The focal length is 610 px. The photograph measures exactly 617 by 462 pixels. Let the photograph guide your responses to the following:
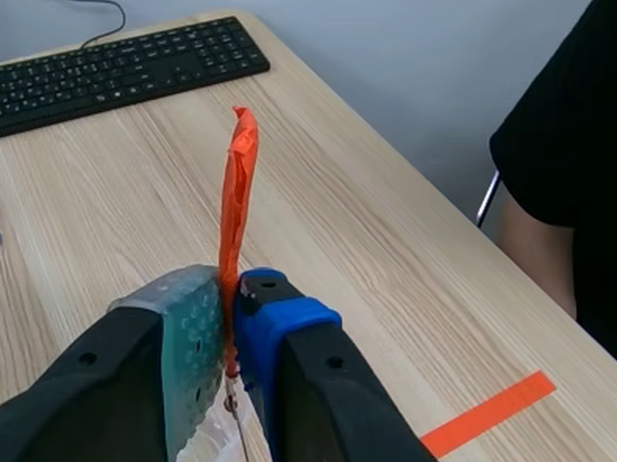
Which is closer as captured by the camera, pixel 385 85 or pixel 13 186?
pixel 13 186

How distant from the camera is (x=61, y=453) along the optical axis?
71mm

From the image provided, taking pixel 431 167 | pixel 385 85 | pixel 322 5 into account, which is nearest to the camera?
pixel 322 5

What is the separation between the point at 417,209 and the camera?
0.628 m

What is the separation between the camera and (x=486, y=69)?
34.61 inches

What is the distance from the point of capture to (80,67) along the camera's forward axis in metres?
0.743

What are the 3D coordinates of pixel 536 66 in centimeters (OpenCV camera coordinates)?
(31.1, -22.4, 86.1)

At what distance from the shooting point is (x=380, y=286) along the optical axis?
557 millimetres

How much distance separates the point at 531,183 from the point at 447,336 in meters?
0.211

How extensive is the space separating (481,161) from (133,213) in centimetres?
59.4

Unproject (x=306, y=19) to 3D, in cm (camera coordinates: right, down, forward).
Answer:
(-0.3, -29.6, 88.2)

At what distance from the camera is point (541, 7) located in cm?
80.6

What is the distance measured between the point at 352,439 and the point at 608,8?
56.3 cm

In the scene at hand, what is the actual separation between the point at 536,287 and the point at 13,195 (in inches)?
20.35

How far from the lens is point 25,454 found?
65 millimetres

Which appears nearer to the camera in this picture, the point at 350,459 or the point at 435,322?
the point at 350,459

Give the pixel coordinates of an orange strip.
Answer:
(241, 205)

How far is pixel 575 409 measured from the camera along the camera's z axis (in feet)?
1.573
